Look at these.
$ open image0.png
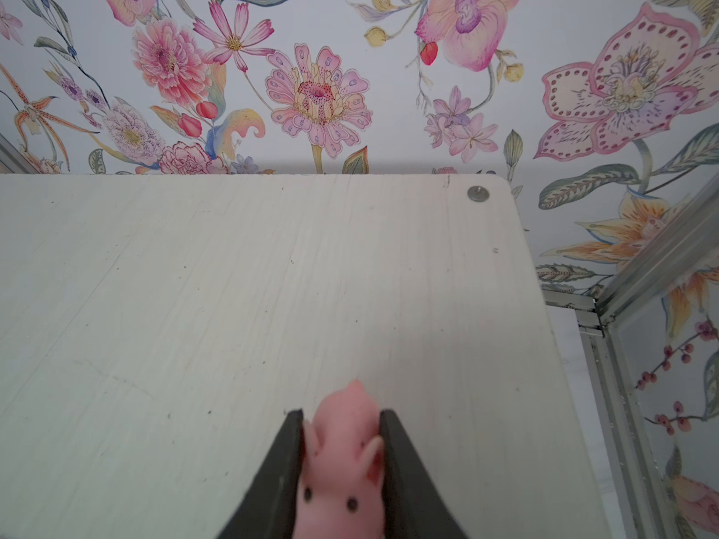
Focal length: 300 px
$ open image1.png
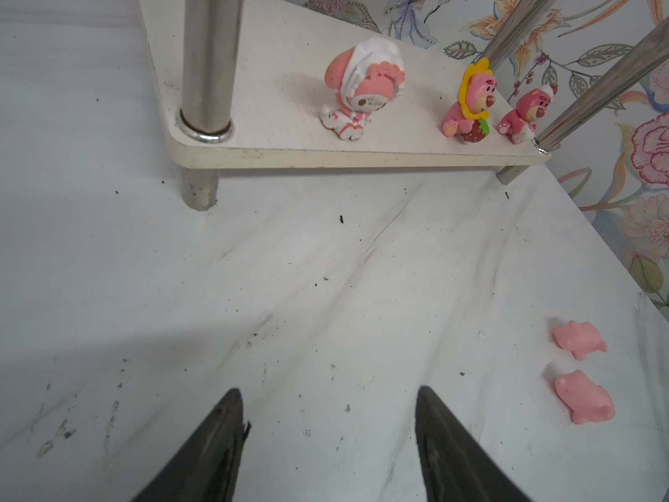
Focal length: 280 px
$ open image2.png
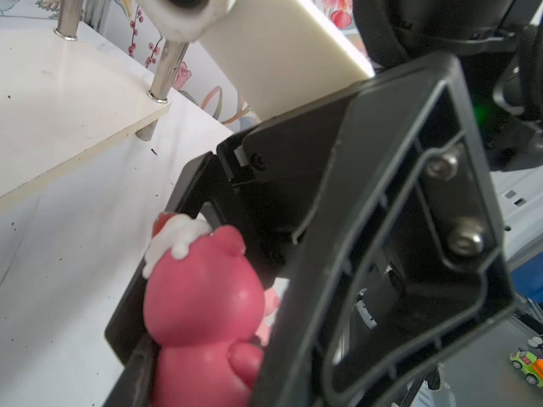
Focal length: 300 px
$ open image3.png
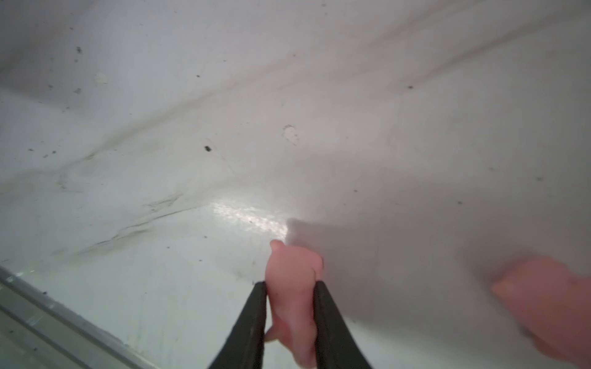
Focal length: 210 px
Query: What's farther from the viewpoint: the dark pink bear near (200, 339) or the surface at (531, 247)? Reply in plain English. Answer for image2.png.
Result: That's the surface at (531, 247).
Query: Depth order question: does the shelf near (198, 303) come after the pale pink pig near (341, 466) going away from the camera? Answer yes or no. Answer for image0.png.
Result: yes
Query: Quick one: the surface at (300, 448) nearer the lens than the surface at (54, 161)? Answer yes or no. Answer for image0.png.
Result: yes
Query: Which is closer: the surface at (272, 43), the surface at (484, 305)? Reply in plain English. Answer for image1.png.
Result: Pretty sure it's the surface at (272, 43).
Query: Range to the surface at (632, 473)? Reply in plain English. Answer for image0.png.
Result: 16.6 inches, roughly.
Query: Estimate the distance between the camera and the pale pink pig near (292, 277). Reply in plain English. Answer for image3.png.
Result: I'd say 3.4 inches.
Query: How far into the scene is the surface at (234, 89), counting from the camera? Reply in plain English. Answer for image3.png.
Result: Roughly 4.4 inches.
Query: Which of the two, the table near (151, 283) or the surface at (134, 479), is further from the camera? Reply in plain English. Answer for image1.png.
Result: The table near (151, 283), by depth.
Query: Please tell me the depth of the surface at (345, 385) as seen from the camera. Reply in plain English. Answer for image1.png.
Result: It's about 7.6 inches away.
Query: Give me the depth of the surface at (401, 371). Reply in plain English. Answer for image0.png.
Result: Roughly 5.1 inches.
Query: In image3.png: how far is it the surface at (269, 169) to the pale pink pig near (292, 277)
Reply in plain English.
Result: 2.0 inches or so.
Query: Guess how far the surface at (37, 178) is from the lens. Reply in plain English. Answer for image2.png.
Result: Depth: 8.3 inches.
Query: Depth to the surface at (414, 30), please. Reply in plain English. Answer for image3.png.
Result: Estimated at 3.5 inches.
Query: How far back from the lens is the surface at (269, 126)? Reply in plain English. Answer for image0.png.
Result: Roughly 17.7 inches from the viewpoint.
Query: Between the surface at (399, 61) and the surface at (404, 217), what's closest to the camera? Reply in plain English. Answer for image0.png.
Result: The surface at (404, 217).
